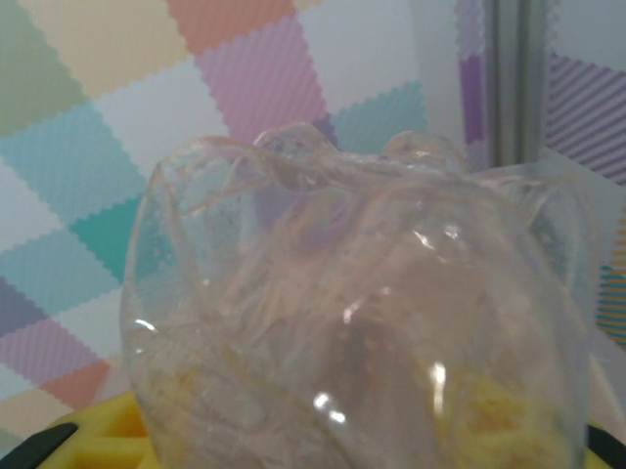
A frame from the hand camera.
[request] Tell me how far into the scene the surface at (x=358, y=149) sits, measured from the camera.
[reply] 14.7 inches
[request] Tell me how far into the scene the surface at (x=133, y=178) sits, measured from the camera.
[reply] 13.4 inches
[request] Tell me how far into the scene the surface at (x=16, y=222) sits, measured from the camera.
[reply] 13.4 inches
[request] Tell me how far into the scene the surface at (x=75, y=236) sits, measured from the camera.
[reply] 14.2 inches
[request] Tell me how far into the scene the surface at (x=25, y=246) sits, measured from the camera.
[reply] 14.0 inches
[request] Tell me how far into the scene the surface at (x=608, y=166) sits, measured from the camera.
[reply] 11.9 inches
